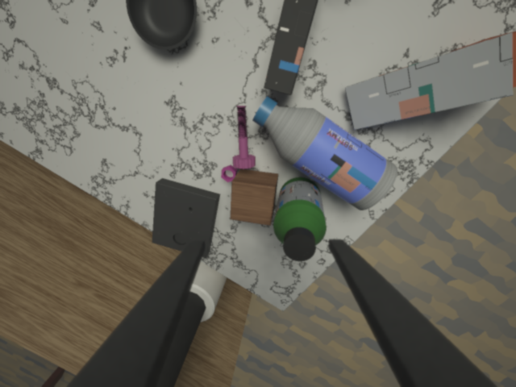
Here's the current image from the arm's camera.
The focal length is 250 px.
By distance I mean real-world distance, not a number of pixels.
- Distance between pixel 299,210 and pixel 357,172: 7.0 cm
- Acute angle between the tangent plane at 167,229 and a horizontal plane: 0°
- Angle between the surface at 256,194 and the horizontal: 0°
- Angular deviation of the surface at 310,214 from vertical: 32°
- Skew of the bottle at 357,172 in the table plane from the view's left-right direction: 32°
